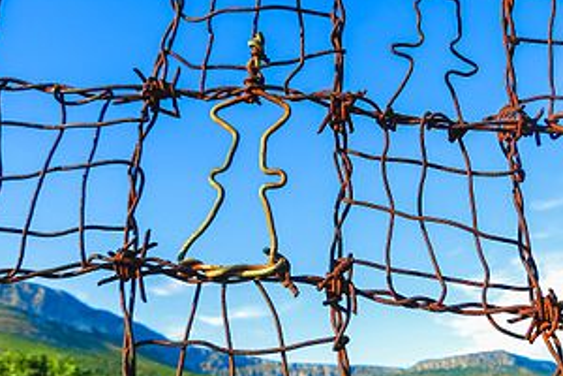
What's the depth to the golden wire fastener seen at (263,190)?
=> 31.3 in
